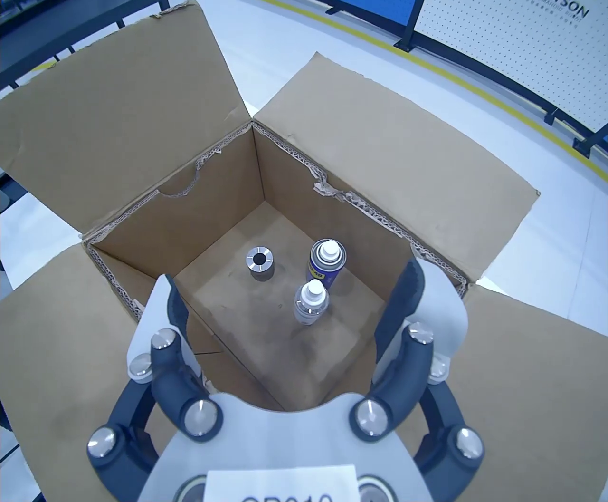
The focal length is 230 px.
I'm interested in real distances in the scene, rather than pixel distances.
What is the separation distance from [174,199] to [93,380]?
7.30 inches

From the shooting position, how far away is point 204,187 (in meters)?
0.289

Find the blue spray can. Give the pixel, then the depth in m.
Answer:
(326, 264), 0.264 m

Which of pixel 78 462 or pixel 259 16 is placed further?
pixel 259 16

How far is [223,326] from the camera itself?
337 millimetres

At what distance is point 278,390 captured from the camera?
1.007 feet

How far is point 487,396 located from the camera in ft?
0.496

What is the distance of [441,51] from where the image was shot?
62.92 inches

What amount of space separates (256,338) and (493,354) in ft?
0.881

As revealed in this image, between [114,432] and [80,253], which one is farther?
[80,253]

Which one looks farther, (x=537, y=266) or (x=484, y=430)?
(x=537, y=266)

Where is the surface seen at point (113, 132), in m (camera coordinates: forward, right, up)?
(0.203, -0.163, 0.113)

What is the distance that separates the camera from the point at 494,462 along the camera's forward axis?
0.420 feet

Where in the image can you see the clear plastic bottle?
(312, 304)

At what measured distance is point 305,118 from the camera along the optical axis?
0.264 metres

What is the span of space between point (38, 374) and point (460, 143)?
435mm

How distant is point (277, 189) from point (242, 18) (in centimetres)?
246.1

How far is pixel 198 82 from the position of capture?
0.228 meters

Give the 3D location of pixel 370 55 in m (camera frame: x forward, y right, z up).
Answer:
(1.647, 0.622, 1.552)
